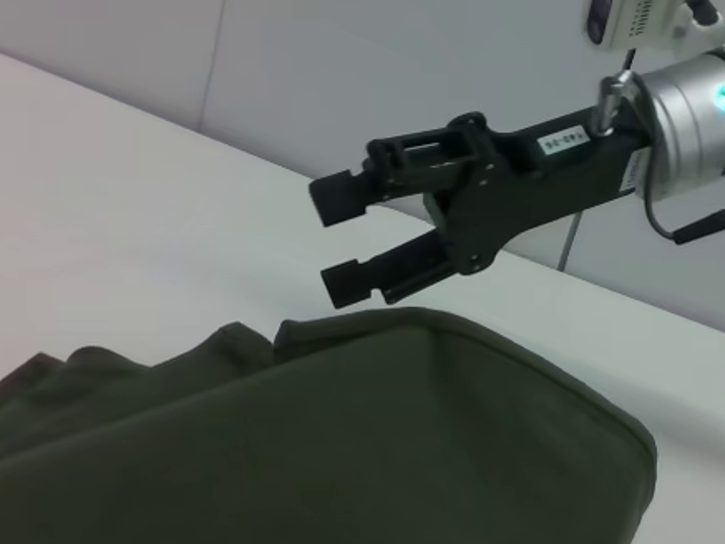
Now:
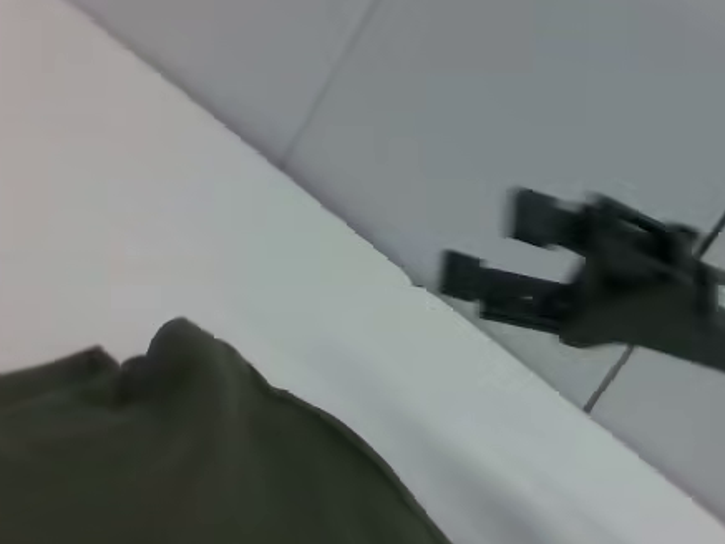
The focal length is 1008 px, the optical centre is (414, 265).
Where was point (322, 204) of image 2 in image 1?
[249, 154]
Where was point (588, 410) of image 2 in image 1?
[562, 268]
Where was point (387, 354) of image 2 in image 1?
hidden
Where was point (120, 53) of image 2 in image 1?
[6, 67]
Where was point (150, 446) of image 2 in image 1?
[114, 427]
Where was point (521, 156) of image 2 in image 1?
[423, 48]
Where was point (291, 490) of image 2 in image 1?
[266, 427]
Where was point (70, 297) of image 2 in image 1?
[3, 313]
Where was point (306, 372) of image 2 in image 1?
[262, 316]
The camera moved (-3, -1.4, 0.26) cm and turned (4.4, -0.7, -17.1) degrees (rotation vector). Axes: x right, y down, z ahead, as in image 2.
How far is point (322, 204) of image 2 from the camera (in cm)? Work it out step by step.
Same point in image 1: (249, 154)
Lens distortion: small
Corrected for the turn = (249, 154) rotated by (-4.4, 0.7, 17.1) degrees = (291, 190)
Parallax in x = 291 - 322 = -31 px
Pixels from centre = 291 - 414 = -123 px
Depth = (focal length * move right - pixels from centre * move ahead) / parallax = (1008 * (-3) - (-123) * 0.26) / (-31) = (-3024 - (-31.98)) / (-31) = -2992.02 / (-31) = 96.5 cm
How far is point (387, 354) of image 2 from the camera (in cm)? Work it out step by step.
Same point in image 1: hidden, so can't triangulate
Depth by eye: about 68.8 cm
